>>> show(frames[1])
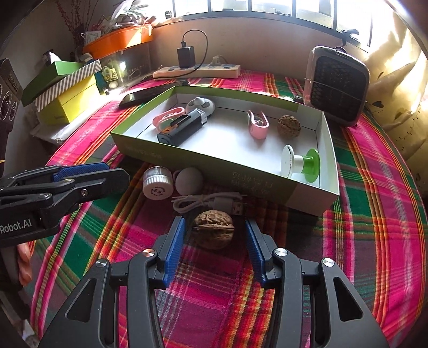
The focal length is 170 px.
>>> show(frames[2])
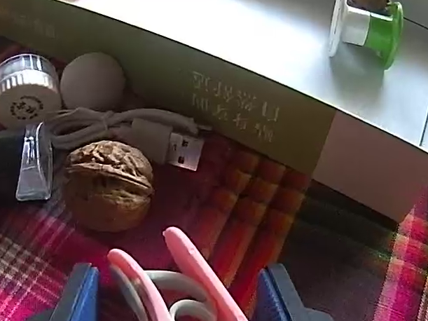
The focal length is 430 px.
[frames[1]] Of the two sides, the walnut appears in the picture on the right.
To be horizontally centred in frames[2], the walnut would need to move right.
